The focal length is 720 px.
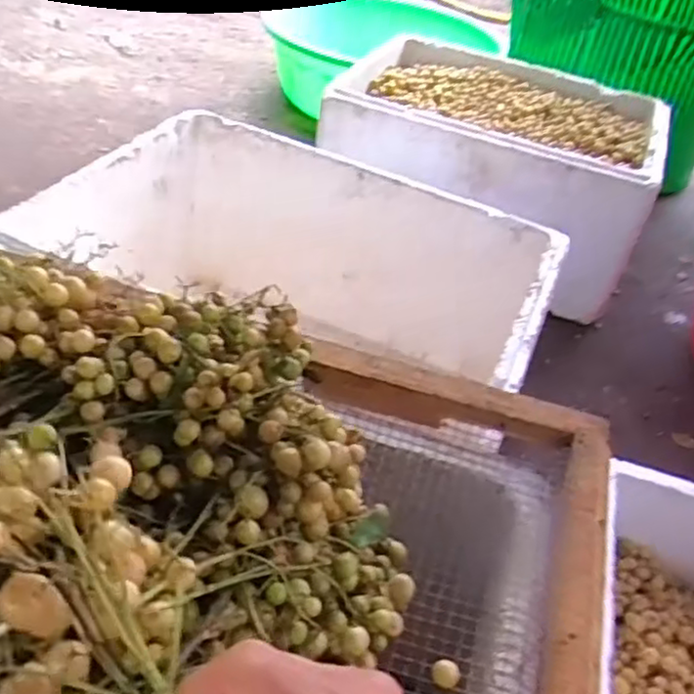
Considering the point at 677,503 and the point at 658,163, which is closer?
the point at 677,503

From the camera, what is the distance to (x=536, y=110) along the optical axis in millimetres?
1475

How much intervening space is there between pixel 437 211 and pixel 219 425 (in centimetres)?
71.7

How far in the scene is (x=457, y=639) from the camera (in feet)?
1.482

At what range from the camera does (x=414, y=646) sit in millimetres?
446

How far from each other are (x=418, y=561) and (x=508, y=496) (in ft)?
0.312

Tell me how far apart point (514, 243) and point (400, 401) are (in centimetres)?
48.5

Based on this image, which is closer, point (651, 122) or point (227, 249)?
point (227, 249)

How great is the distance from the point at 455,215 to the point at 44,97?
142.1 centimetres

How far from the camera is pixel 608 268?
1324 mm

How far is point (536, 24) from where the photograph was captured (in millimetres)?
1868

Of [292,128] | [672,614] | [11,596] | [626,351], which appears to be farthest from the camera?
[292,128]

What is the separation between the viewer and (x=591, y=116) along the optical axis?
59.00 inches

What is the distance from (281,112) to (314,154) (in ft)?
3.498

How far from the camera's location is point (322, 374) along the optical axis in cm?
60.3

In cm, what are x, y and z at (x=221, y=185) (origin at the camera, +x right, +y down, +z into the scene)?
(-20.6, -26.5, 117.9)

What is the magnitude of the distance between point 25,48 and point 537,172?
5.850 ft

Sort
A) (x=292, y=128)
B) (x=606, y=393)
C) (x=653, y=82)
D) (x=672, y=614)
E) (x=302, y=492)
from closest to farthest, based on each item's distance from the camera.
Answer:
(x=302, y=492) → (x=672, y=614) → (x=606, y=393) → (x=653, y=82) → (x=292, y=128)

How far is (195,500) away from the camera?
40.8 centimetres

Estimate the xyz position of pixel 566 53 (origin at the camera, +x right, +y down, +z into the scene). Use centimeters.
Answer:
(54.7, -73.2, 179.1)

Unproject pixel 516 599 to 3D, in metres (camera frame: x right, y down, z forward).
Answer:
(0.114, 0.169, 0.482)

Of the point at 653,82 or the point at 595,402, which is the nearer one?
the point at 595,402

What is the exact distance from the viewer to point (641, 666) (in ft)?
2.560
